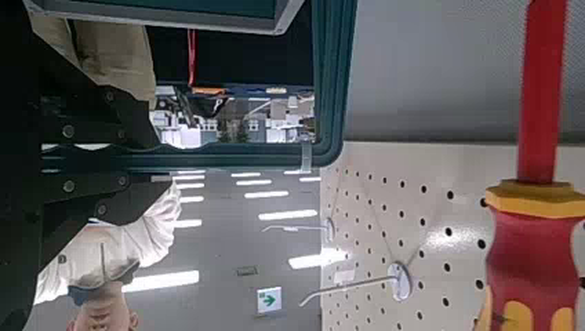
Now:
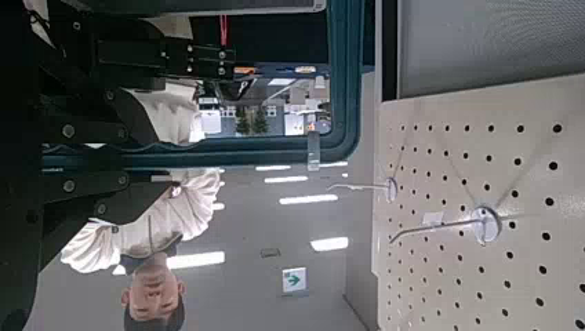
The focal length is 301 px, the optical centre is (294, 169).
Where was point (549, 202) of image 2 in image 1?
[447, 267]
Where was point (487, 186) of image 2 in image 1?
[401, 242]
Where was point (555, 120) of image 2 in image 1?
[449, 187]
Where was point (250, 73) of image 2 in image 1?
[219, 94]
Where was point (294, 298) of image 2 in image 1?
[268, 320]
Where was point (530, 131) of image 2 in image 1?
[431, 193]
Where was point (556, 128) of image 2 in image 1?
[449, 195]
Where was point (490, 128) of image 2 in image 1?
[401, 184]
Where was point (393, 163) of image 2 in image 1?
[331, 203]
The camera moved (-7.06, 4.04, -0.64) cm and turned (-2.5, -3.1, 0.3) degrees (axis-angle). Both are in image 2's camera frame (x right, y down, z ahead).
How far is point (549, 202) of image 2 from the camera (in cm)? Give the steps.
In image 1: (447, 267)
Lens distortion: small
With the camera's turn undone = (447, 267) rotated by (2.5, 3.1, -0.3) degrees = (466, 254)
Shift in x = 466 - 549 = -83 px
Pixels from centre = 466 - 294 = 172 px
Depth = (focal length * move right - pixels from centre * move ahead) / shift = (301 * (-7.06) - 172 * (-0.64)) / (-83) = (-2125.06 - (-110.08)) / (-83) = -2014.98 / (-83) = 24.3 cm
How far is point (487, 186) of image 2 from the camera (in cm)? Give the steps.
In image 1: (401, 242)
Lens distortion: small
With the camera's turn undone = (401, 242) rotated by (2.5, 3.1, -0.3) degrees = (419, 229)
Shift in x = 419 - 487 = -68 px
Pixels from centre = 419 - 294 = 125 px
Depth = (focal length * move right - pixels from centre * move ahead) / shift = (301 * (-7.06) - 125 * (-0.64)) / (-68) = (-2125.06 - (-80)) / (-68) = -2045.06 / (-68) = 30.1 cm
